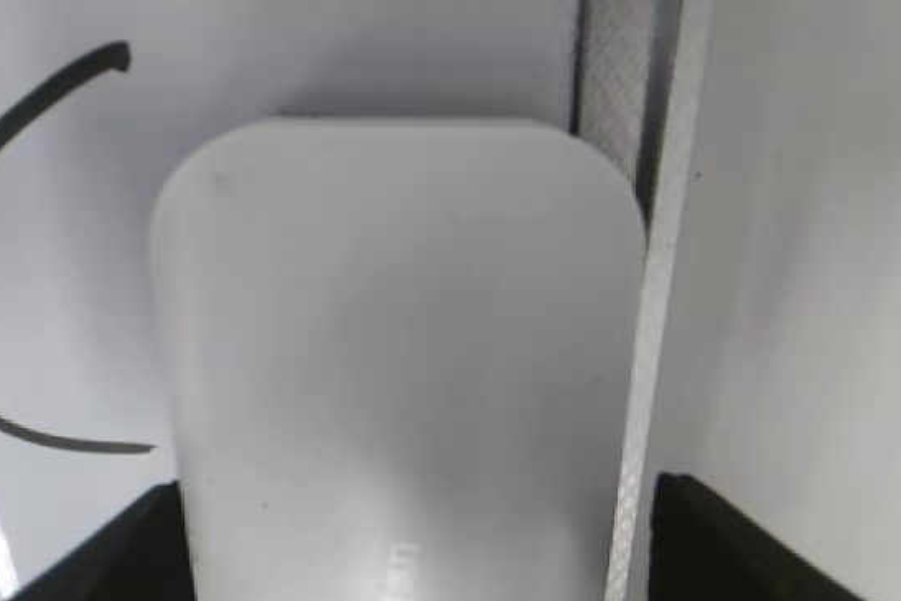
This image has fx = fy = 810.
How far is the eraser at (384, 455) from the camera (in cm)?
11.0
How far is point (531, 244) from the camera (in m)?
0.099
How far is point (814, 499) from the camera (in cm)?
18.1
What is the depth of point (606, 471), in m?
0.113
